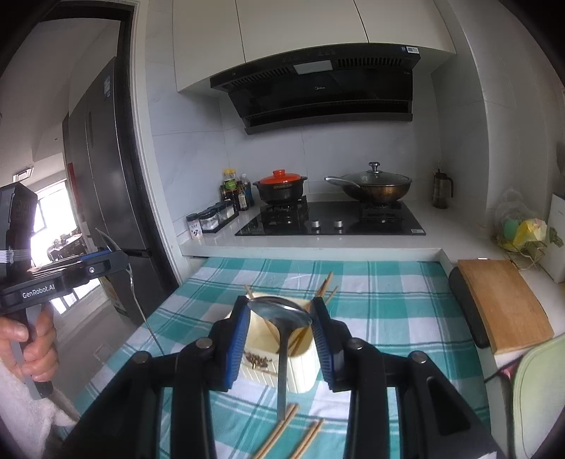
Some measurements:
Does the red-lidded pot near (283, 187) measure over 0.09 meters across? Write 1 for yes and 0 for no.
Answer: 1
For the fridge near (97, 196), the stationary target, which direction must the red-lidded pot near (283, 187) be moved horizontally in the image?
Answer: left
